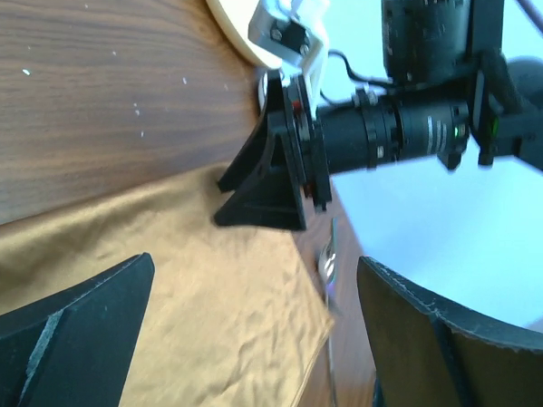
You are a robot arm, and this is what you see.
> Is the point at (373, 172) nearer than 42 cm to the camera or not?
No.
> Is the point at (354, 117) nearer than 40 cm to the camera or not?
Yes.
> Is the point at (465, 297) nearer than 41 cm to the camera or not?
No.
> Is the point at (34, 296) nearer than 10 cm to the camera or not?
No.
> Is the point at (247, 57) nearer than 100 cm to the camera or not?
Yes.
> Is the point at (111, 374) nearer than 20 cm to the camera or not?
Yes.
